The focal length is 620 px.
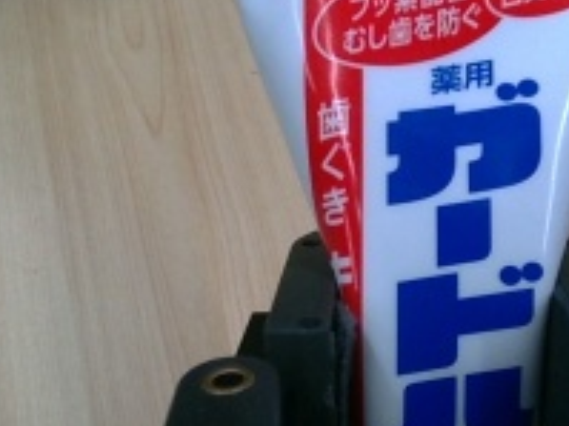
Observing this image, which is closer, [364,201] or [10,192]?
[364,201]

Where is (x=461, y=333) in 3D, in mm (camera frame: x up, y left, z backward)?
(-15, -23, -77)

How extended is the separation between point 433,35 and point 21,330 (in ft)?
0.650

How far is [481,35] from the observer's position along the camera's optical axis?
6.8 centimetres

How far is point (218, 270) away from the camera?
234mm

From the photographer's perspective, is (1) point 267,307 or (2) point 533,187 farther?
(1) point 267,307

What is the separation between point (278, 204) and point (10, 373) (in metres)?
0.108

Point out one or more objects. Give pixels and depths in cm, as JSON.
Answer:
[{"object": "toothpaste tube", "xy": [450, 147], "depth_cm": 7.2}]

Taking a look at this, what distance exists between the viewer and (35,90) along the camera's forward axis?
28.0cm

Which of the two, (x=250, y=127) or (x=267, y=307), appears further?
(x=250, y=127)

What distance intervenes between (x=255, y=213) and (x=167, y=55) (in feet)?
0.300

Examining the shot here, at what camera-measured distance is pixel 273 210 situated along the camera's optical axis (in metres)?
0.246

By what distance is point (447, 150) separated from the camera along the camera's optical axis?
72 mm

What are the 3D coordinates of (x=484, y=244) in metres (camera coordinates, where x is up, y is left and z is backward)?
(-0.004, -0.025, -0.074)

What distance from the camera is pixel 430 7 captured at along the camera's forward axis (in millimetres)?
68

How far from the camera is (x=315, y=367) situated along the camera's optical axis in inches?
2.83

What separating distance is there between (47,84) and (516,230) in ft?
0.820

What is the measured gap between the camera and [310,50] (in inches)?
2.82
